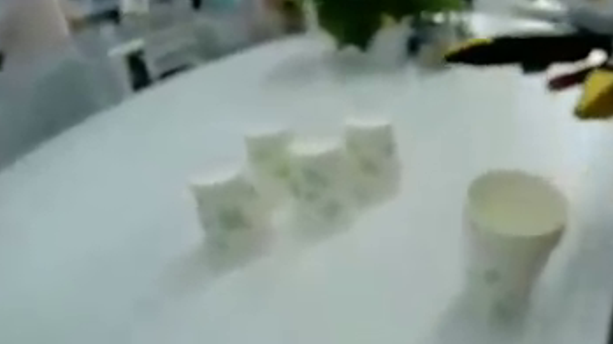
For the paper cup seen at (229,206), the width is 5.9 cm.
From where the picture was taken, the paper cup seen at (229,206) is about 31.6 cm away.
